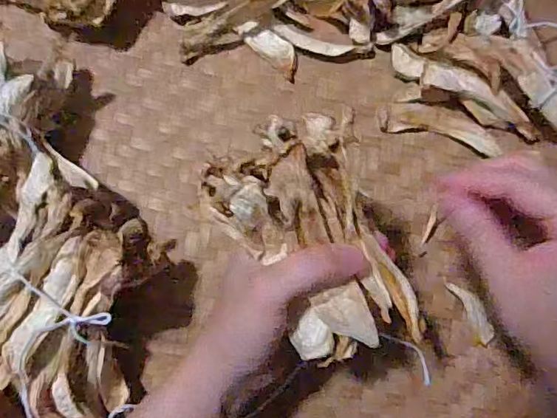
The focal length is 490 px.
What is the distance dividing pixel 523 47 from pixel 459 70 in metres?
0.055

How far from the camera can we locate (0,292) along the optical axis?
28.8 centimetres

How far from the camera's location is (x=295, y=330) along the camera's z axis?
272mm

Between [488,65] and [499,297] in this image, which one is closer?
[499,297]

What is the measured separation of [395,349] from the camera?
380mm

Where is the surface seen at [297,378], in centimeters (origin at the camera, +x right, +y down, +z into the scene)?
(1.4, 13.0, 37.2)

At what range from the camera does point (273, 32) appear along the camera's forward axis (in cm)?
40.6

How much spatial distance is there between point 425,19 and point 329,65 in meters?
0.086

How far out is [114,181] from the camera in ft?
1.239

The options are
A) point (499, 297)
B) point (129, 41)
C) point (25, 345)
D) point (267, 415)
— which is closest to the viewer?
point (499, 297)

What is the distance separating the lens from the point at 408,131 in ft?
1.311

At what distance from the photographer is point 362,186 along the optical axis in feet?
1.278

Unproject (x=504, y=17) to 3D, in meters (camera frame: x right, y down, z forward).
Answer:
(0.192, -0.163, 0.412)

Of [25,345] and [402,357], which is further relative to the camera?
[402,357]

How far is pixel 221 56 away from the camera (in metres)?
0.410

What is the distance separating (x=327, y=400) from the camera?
0.373 m

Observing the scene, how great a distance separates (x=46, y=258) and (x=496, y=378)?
0.344m

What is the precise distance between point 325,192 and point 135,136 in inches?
7.71

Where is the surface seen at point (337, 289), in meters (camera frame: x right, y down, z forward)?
(0.032, 0.044, 0.262)

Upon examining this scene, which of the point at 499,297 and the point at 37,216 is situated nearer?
the point at 499,297

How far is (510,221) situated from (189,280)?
225mm

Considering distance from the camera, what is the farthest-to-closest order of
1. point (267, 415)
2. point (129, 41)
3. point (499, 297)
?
point (129, 41)
point (267, 415)
point (499, 297)
